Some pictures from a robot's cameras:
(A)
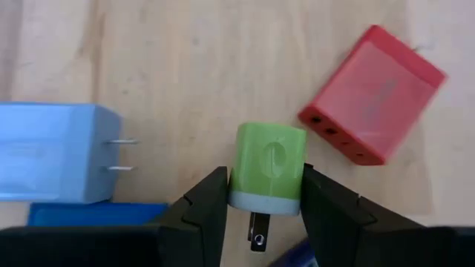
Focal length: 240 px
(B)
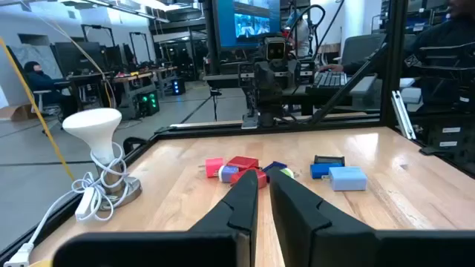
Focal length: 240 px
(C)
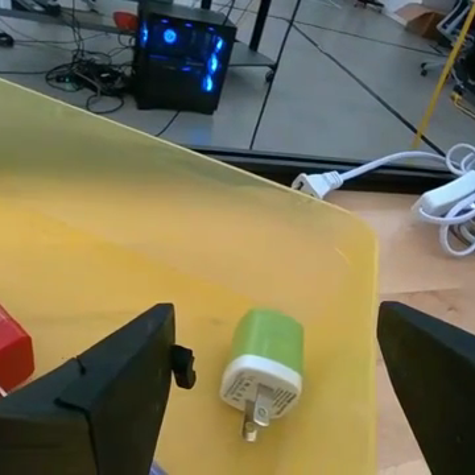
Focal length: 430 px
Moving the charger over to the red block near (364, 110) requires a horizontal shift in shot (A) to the right.
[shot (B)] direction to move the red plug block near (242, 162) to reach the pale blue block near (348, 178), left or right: right
